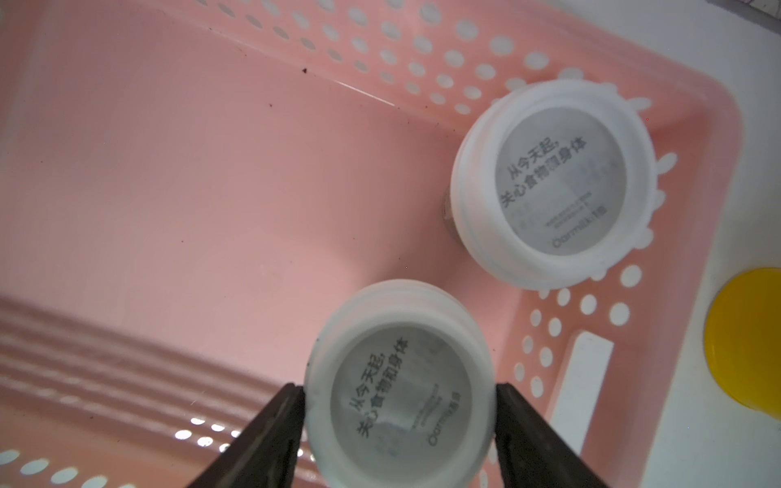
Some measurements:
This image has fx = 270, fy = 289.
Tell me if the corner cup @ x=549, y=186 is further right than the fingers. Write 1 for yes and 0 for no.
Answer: 1
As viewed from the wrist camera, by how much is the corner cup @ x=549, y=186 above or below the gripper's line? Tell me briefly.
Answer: 6.1cm up relative to the gripper axis.
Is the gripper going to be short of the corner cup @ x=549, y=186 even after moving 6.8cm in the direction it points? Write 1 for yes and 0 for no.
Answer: 0
